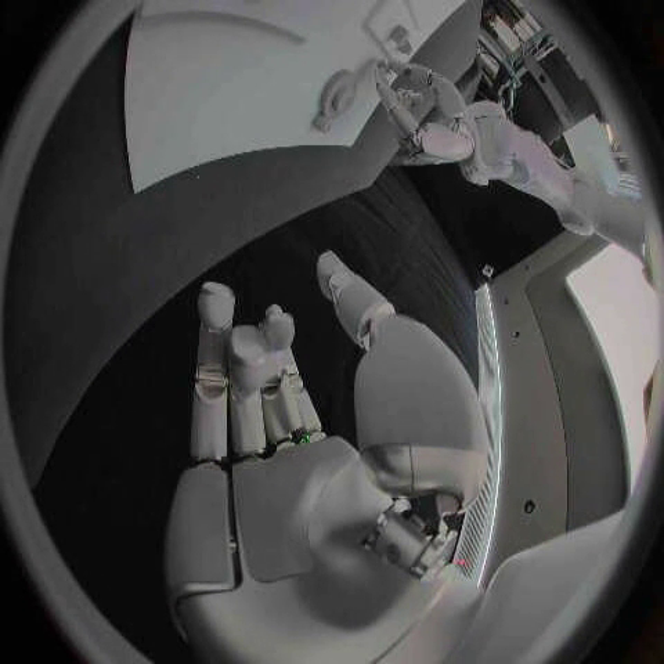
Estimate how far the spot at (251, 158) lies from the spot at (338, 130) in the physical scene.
approx. 16.7 cm
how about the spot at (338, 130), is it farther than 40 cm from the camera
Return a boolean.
false
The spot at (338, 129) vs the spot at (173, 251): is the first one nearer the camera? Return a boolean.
false
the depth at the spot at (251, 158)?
approx. 18.3 cm
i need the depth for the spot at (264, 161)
approx. 20.5 cm
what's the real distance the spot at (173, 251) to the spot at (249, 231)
approx. 15.3 cm
